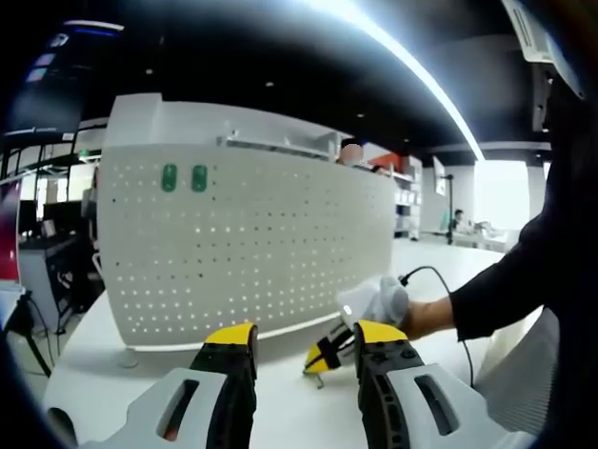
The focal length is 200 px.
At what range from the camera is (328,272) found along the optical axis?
1.473ft

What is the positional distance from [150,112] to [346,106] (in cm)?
288.4

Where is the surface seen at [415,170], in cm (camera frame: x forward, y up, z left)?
(443.4, 140.6, -297.0)

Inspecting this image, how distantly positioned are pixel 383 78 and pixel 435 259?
242.8 cm

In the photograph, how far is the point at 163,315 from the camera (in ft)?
0.90

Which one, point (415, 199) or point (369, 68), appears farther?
point (415, 199)

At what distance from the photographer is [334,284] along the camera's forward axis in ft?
1.52

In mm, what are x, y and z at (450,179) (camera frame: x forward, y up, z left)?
(1680, 491, -1617)

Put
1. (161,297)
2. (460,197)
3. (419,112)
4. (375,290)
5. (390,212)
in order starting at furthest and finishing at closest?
(460,197), (419,112), (390,212), (161,297), (375,290)

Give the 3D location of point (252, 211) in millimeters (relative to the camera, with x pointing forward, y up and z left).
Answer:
(348, 23, 81)

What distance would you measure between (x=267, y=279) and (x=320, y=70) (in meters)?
2.60

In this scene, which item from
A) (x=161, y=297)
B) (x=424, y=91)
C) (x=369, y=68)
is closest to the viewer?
(x=161, y=297)

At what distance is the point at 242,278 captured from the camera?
1.143 ft

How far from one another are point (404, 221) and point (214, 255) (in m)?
4.44

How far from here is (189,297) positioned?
0.979 ft

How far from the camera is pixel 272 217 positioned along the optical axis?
36.9 centimetres

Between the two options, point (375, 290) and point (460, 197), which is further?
point (460, 197)

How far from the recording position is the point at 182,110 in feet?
7.12

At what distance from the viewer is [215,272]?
32.2 cm

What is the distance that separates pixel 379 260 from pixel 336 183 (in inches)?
10.54

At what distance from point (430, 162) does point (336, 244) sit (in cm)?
558.8

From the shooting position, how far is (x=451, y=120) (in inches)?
104.03

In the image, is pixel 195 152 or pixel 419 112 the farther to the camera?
pixel 419 112
